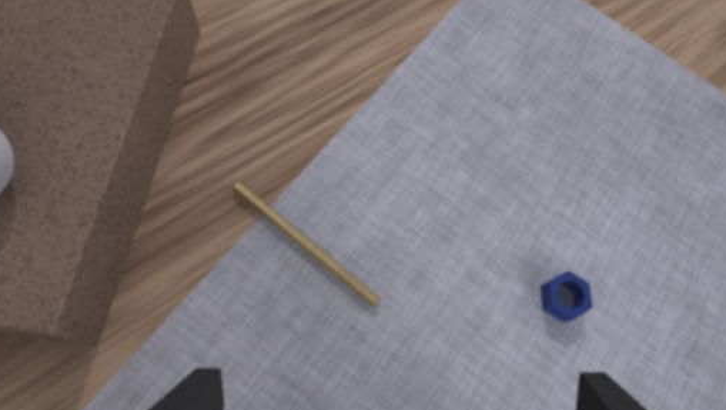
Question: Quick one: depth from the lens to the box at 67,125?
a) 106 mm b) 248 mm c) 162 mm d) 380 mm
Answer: c) 162 mm

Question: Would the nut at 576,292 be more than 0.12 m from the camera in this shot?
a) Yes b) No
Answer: a) Yes

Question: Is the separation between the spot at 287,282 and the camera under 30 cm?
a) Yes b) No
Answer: a) Yes

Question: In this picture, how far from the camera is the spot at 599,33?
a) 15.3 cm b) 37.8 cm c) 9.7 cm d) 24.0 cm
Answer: d) 24.0 cm

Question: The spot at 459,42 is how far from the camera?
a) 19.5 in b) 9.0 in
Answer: b) 9.0 in

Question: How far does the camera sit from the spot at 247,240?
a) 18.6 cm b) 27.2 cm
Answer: a) 18.6 cm

